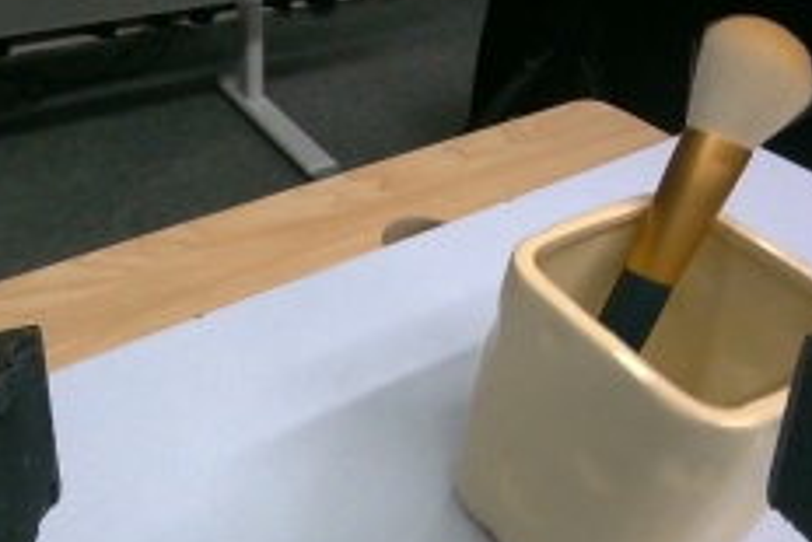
**If the picture were mirrored top-to-bottom, would the gold ferrule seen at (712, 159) then sit nearer the bottom edge than the cream square cup?**
Yes.

**Which is safer from a crop that removes the top part of the photo, the cream square cup or the gold ferrule?**
The cream square cup.

**Does the right side of the frame lie nearer to the gold ferrule than the left side does?**
Yes.

